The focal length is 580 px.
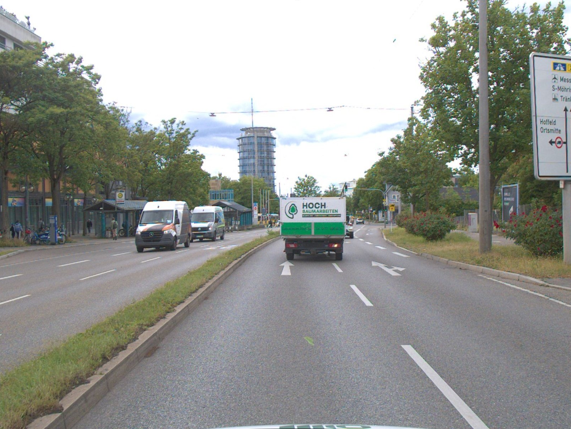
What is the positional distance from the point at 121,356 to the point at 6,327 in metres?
3.85

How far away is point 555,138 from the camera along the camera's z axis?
14386mm

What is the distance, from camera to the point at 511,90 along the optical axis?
20058mm

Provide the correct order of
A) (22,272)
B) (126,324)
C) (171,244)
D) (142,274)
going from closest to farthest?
1. (126,324)
2. (142,274)
3. (22,272)
4. (171,244)

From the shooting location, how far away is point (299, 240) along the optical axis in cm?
1910

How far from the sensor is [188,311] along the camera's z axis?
8.80 metres

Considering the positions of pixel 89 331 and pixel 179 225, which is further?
pixel 179 225

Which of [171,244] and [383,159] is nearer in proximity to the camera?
[171,244]

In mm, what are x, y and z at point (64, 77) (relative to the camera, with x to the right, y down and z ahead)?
(-15597, -9195, 40967)

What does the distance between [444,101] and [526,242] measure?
7.58m

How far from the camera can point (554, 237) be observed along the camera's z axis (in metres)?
16.3

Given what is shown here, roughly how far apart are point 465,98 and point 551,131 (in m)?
5.94

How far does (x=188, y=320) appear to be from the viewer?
852 cm

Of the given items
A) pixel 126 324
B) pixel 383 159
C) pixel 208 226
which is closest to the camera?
pixel 126 324

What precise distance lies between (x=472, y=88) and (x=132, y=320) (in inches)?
670

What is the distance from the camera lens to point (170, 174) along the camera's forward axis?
2895 inches

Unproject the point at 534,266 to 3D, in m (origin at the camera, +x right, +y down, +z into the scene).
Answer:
(6.15, 1.22, 14.18)

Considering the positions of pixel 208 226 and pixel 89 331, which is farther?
pixel 208 226

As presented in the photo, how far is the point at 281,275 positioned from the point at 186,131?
63.4 metres

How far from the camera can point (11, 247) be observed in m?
34.4

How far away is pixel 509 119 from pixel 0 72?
27.5 m

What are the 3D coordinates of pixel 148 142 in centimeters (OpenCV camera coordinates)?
(-1890, -957, 8016)

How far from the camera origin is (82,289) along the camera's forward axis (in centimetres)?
1306
